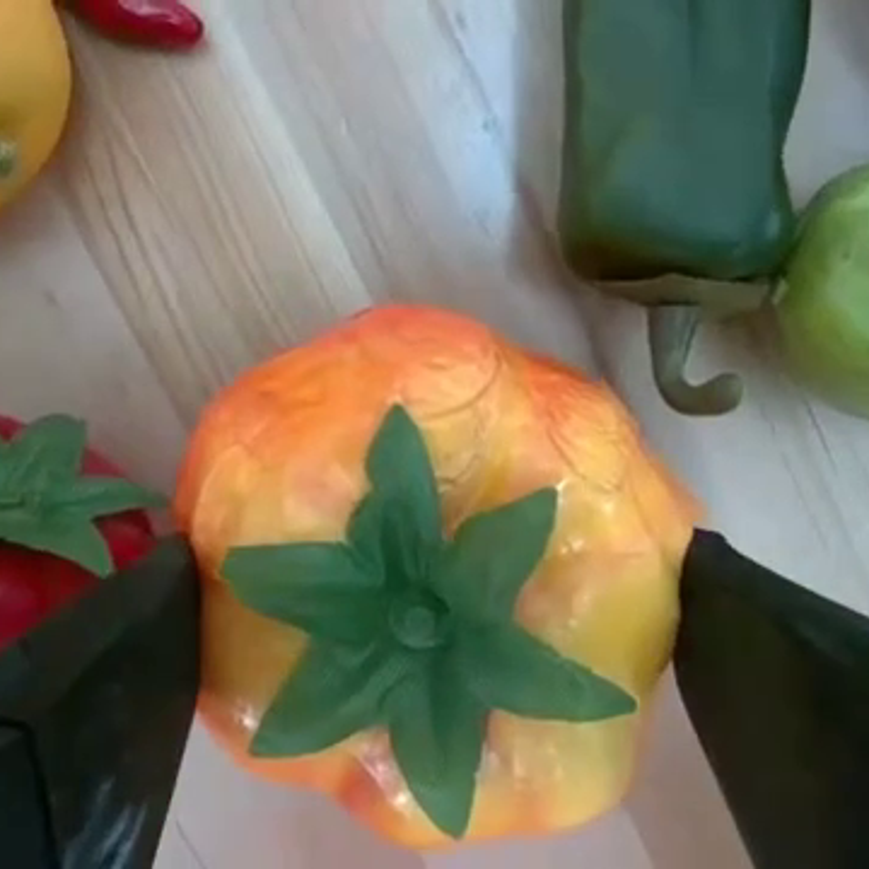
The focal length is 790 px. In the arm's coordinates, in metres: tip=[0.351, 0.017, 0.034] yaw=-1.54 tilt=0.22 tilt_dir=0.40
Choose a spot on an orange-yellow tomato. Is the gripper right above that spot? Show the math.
Orange-yellow tomato: at (423, 568)
Spot straight below the gripper: (438, 574)
Error right in the picture ≈ -0.003 m
Error up in the picture ≈ 0.007 m
Picture right, in the arm's axes = (cos(yaw), sin(yaw)) = (cos(-1.54), sin(-1.54)) = (0.031, -1.000)
Picture up, in the arm's axes = (-sin(yaw), cos(yaw)) = (1.000, 0.031)
Move = error right * picture right + error up * picture up = -0.003 * (0.031, -1.000) + 0.007 * (1.000, 0.031) = (0.007, 0.003) m
New position = tip + move = (0.351, 0.017) + (0.007, 0.003) = (0.358, 0.020) m
Length of the move = sqrt(0.007^2 + 0.003^2) = 0.008 m
Lined up (within 0.02 m)? 0.008 < 0.02, so yes
